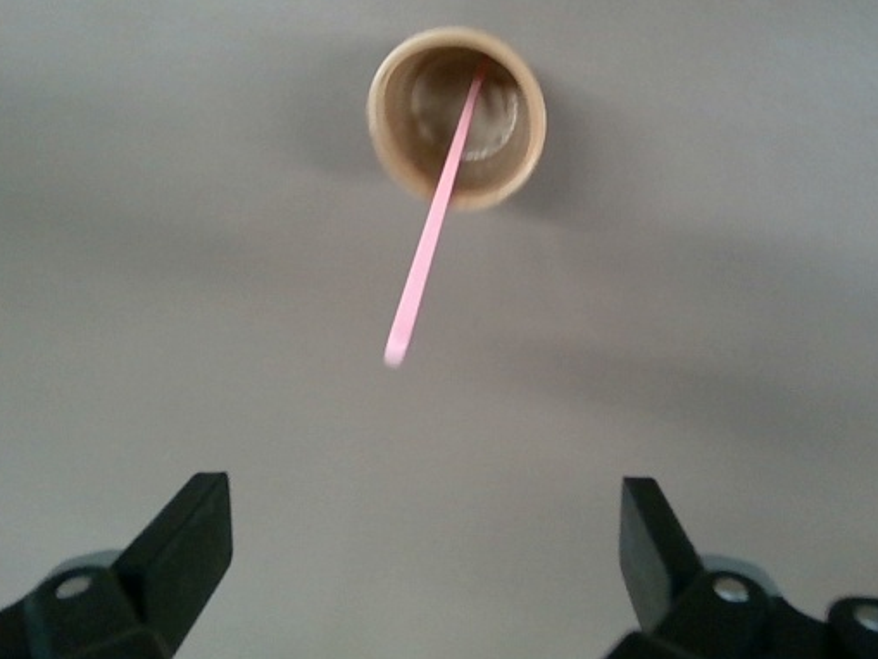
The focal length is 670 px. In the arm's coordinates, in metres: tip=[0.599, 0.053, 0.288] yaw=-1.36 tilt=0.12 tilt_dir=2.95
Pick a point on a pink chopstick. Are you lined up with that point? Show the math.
Pink chopstick: at (401, 340)
Going straight down, the gripper lands at: (476, 240)
Gap right in the image ≈ -0.022 m
Gap up in the image ≈ 0.004 m
Image right, in the arm's axes = (cos(yaw), sin(yaw)) = (cos(-1.36), sin(-1.36)) = (0.209, -0.978)
Image up, in the arm's axes = (-sin(yaw), cos(yaw)) = (0.978, 0.209)
Move = gap right · image right + gap up · image up = -0.022 · (0.209, -0.978) + 0.004 · (0.978, 0.209) = (-0.001, 0.022) m
Target = tip + move = (0.599, 0.053) + (-0.001, 0.022) = (0.598, 0.075) m
Length of the move = √((-0.001)² + 0.022²) = 0.022 m
Lined up (within 0.02 m)? 0.022 ≥ 0.02, so no
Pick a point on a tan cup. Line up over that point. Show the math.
Tan cup: at (497, 133)
Going straight down, the gripper lands at: (476, 240)
Gap right in the image ≈ 0.014 m
Gap up in the image ≈ 0.072 m
Image right, in the arm's axes = (cos(yaw), sin(yaw)) = (cos(-1.36), sin(-1.36)) = (0.209, -0.978)
Image up, in the arm's axes = (-sin(yaw), cos(yaw)) = (0.978, 0.209)
Move = gap right · image right + gap up · image up = 0.014 · (0.209, -0.978) + 0.072 · (0.978, 0.209) = (0.073, 0.001) m
Target = tip + move = (0.599, 0.053) + (0.073, 0.001) = (0.672, 0.054) m
Length of the move = √(0.073² + 0.001²) = 0.073 m
Lined up already (within 0.02 m)? 0.073 ≥ 0.02, so no
